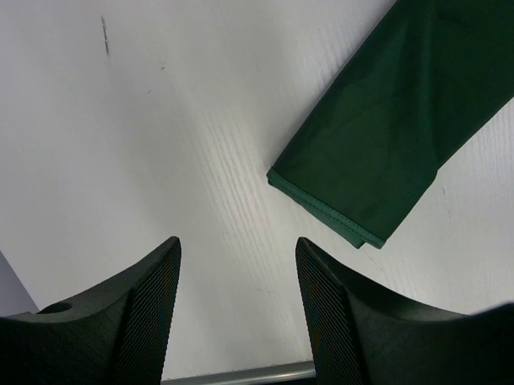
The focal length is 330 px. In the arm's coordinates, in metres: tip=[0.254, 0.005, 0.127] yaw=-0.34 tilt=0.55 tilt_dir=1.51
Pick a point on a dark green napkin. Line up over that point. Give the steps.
Dark green napkin: at (430, 75)
Where the gripper would land: (263, 176)
Offset right in the image ≈ 0.102 m
Offset up in the image ≈ 0.074 m
Image right, in the arm's axes = (cos(yaw), sin(yaw)) = (cos(-0.34), sin(-0.34)) = (0.943, -0.333)
Image up, in the arm's axes = (-sin(yaw), cos(yaw)) = (0.333, 0.943)
Move = offset right · image right + offset up · image up = 0.102 · (0.943, -0.333) + 0.074 · (0.333, 0.943) = (0.121, 0.036) m
New position = tip + move = (0.254, 0.005) + (0.121, 0.036) = (0.375, 0.041) m
Distance to move = √(0.121² + 0.036²) = 0.126 m
Lined up before moving (within 0.02 m)? 0.126 ≥ 0.02, so no
